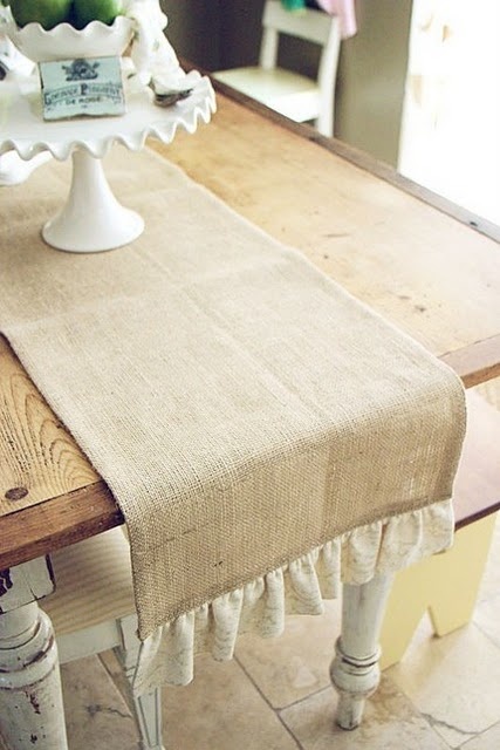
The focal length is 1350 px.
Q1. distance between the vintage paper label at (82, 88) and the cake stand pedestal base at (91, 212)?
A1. 18 cm

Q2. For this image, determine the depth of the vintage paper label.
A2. 189 cm

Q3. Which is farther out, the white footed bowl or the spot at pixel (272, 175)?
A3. the spot at pixel (272, 175)

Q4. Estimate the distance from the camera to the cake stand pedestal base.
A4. 197 cm

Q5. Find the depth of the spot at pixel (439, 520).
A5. 182 cm

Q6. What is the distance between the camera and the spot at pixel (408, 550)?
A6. 183 cm

